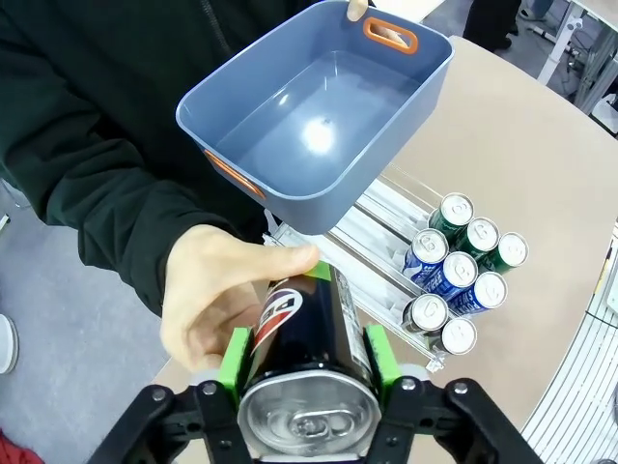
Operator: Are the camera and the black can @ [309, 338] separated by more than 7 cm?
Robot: Yep.
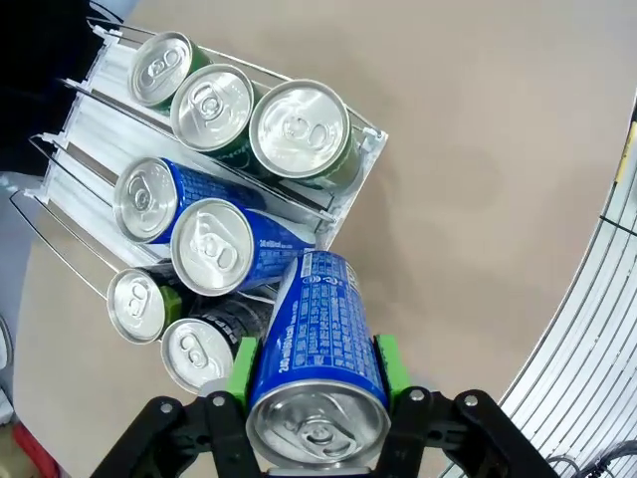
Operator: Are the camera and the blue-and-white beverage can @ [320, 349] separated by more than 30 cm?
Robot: Nope.
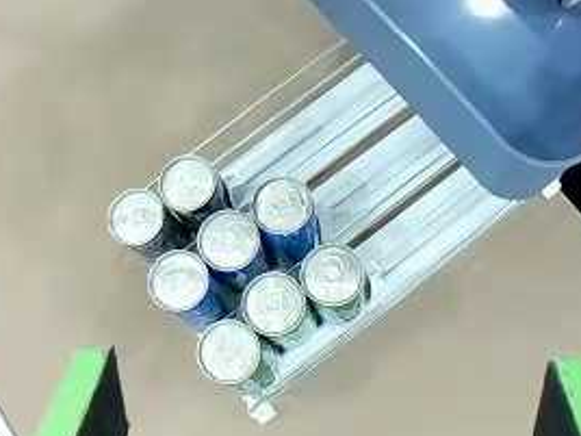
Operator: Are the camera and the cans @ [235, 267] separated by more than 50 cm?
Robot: Yep.
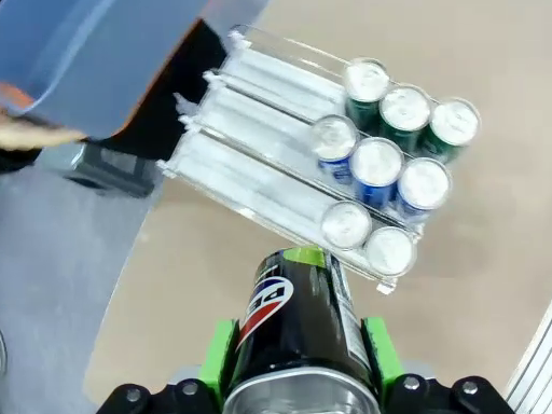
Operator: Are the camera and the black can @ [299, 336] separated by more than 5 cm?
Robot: Yep.
